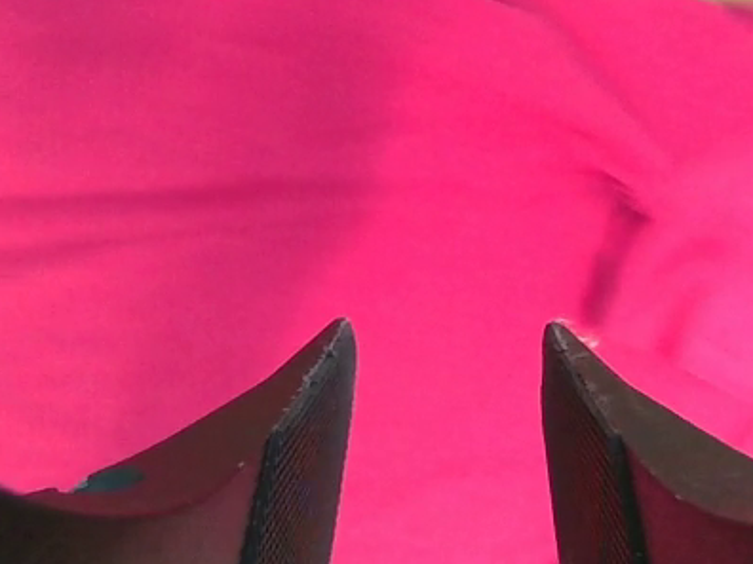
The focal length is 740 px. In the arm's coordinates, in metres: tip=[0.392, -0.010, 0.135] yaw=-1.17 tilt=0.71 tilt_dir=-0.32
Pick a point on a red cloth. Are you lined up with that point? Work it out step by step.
Red cloth: at (141, 147)
Where the gripper would land if it went straight down: (268, 194)
Error right in the picture: about -0.037 m
Error up in the picture: about 0.020 m
Picture right, in the arm's axes = (cos(yaw), sin(yaw)) = (cos(-1.17), sin(-1.17)) = (0.390, -0.921)
Picture up, in the arm's axes = (-sin(yaw), cos(yaw)) = (0.921, 0.390)
Move = error right * picture right + error up * picture up = -0.037 * (0.390, -0.921) + 0.020 * (0.921, 0.390) = (0.004, 0.042) m
Target = tip + move = (0.392, -0.010) + (0.004, 0.042) = (0.396, 0.032) m
Length of the move = sqrt(0.004^2 + 0.042^2) = 0.042 m
Lined up (within 0.02 m)? 0.042 >= 0.02, so no
